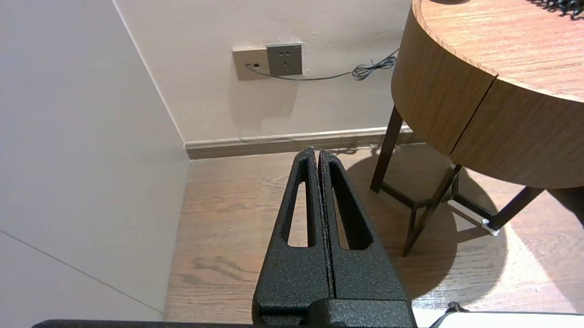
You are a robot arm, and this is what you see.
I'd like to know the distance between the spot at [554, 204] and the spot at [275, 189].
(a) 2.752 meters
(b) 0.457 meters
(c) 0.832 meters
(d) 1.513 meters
c

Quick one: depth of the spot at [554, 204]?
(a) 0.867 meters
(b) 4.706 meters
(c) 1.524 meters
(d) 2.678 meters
a

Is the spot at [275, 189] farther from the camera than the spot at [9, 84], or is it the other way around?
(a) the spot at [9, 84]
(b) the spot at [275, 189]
b

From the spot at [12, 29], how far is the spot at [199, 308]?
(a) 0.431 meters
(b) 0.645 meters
b

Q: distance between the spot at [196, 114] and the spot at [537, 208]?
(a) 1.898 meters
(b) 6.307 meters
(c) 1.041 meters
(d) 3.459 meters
c

